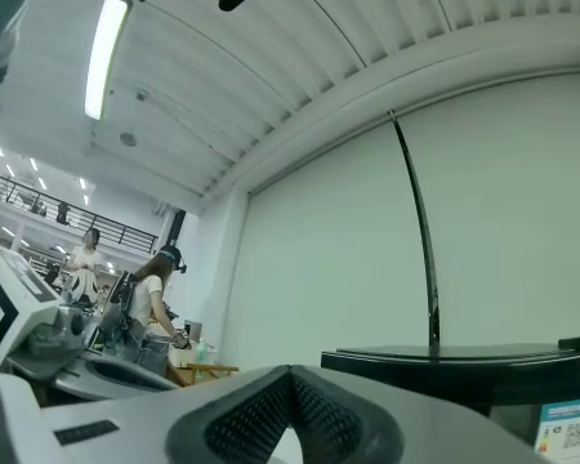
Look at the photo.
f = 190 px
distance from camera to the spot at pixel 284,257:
58.5 in
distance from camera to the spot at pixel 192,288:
83.2 in
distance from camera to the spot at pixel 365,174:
49.9 in
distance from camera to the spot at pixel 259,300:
58.2 in
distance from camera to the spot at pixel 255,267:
66.3 in
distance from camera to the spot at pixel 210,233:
88.7 in
